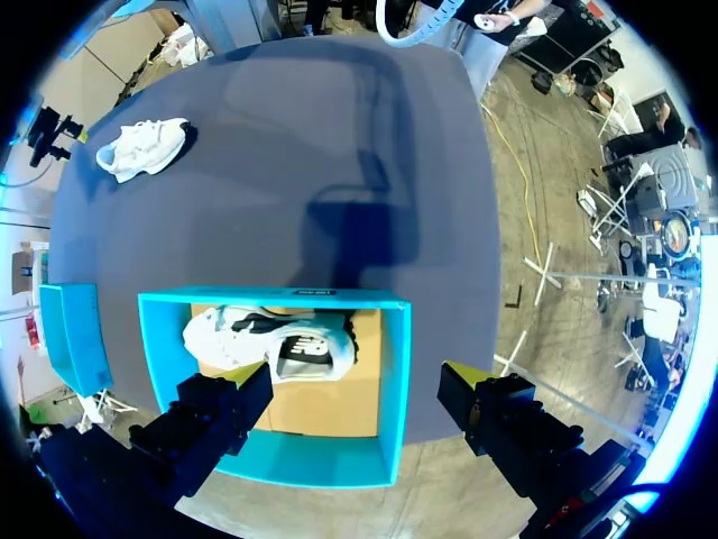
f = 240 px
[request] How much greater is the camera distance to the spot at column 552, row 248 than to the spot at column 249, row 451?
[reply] It's 949 mm deeper.
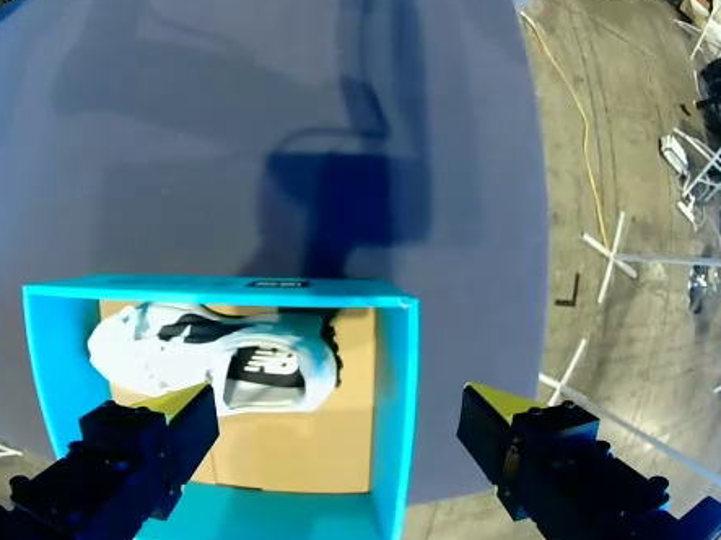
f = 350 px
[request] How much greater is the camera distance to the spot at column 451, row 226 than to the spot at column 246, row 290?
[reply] It's 144 mm deeper.
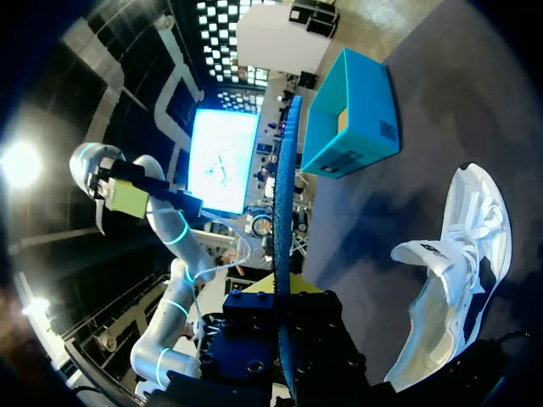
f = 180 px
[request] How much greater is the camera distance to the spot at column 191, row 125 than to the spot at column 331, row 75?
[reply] It's 4473 mm deeper.
